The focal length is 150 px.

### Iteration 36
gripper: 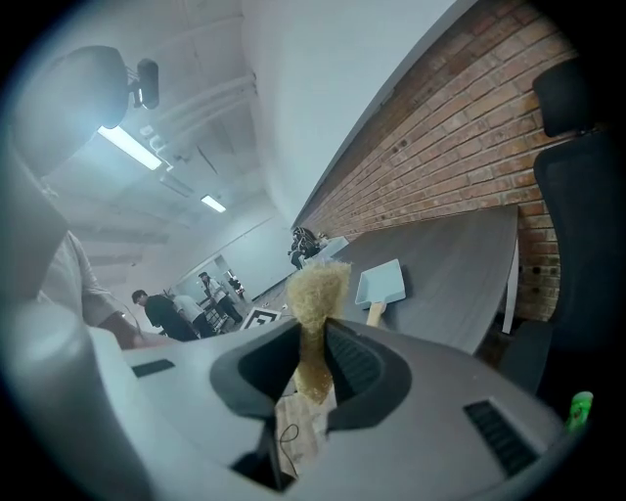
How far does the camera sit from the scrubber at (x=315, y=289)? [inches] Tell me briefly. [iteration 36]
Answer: Close to 4.1 inches.
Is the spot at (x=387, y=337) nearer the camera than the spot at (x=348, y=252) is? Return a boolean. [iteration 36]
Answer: True

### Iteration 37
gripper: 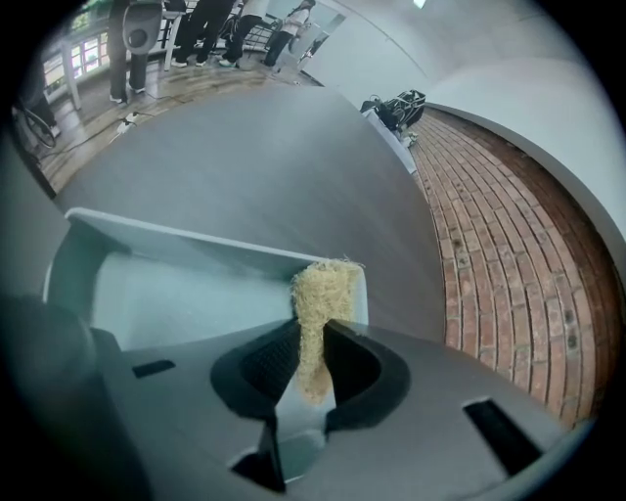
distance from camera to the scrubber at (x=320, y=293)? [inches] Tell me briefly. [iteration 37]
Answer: It's about 4.1 inches away.
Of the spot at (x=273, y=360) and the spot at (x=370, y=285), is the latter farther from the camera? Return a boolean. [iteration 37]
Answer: True
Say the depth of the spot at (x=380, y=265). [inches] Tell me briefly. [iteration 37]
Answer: It's roughly 8.0 inches from the lens.
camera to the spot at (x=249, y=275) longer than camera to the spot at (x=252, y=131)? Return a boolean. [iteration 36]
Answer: True
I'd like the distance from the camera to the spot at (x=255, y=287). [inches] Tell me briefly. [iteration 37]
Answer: I'd say 4.0 inches.
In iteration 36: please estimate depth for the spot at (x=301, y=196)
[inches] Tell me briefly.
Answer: 79.5 inches.
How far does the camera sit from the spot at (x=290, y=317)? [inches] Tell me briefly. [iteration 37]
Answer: 4.3 inches or so.
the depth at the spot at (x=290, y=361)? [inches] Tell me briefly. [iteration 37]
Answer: It's about 3.6 inches away.
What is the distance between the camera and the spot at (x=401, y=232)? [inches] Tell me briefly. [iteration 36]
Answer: Somewhere near 32.5 inches.
